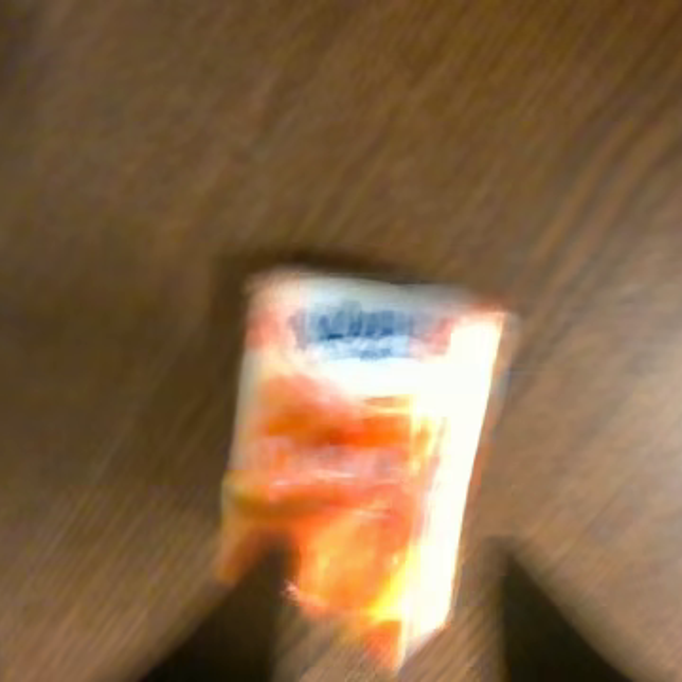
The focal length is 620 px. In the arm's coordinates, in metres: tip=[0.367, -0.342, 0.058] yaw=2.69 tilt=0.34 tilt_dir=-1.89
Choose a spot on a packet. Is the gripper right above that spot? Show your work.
Packet: at (376, 357)
Spot straight below the gripper: (392, 486)
Gap right in the image: about -0.004 m
Gap up in the image: about 0.027 m
Image right, in the arm's axes = (cos(yaw), sin(yaw)) = (cos(2.69), sin(2.69)) = (-0.900, 0.436)
Image up, in the arm's axes = (-sin(yaw), cos(yaw)) = (-0.436, -0.900)
Move = gap right * image right + gap up * image up = -0.004 * (-0.900, 0.436) + 0.027 * (-0.436, -0.900) = (-0.008, -0.026) m
New position = tip + move = (0.367, -0.342) + (-0.008, -0.026) = (0.359, -0.368) m
Distance to move = sqrt((-0.008)^2 + (-0.026)^2) = 0.027 m
Lined up (within 0.02 m)? 0.027 >= 0.02, so no
